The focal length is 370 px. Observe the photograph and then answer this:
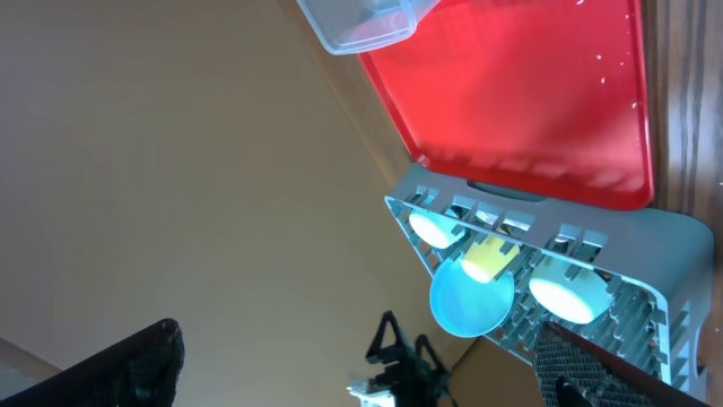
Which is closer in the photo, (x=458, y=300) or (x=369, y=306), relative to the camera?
(x=458, y=300)

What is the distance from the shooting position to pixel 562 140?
457 millimetres

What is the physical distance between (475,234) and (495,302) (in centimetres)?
14.0

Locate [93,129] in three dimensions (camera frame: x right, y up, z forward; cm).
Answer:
(-42.9, 11.8, 58.7)

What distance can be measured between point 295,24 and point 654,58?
594mm

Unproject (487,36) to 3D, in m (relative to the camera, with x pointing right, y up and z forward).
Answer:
(0.152, 0.194, 0.428)

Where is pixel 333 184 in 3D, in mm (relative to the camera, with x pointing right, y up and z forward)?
(-57, 40, 856)

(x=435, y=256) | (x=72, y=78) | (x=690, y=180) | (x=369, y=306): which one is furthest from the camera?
(x=369, y=306)

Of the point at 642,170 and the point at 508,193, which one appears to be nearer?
the point at 642,170

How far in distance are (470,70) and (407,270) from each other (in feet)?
2.23

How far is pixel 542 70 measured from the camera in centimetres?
40.9

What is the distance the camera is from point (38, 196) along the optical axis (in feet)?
1.87

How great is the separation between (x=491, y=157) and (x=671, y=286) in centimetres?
28.1

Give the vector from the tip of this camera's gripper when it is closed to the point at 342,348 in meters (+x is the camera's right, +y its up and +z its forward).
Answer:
(-0.041, -0.356, 0.882)

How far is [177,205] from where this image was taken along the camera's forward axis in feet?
2.23

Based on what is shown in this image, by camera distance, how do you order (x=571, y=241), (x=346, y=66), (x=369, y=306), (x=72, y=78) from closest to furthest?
(x=571, y=241), (x=72, y=78), (x=346, y=66), (x=369, y=306)

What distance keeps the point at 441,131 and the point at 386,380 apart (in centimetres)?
39.8

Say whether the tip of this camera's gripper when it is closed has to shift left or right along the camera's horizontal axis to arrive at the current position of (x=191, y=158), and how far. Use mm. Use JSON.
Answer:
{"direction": "left", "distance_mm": 308}

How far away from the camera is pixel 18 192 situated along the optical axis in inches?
21.83

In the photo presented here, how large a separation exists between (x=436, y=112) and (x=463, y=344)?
2.806ft

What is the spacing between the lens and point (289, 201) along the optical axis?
802mm

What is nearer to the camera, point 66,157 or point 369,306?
point 66,157

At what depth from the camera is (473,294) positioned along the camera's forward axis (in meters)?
0.75

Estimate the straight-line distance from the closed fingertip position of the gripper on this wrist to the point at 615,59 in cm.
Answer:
39.2

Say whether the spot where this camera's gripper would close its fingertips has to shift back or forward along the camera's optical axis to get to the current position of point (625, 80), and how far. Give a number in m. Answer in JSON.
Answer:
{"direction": "forward", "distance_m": 0.259}

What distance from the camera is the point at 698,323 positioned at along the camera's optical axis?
439mm

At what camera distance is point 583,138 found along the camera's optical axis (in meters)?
0.43
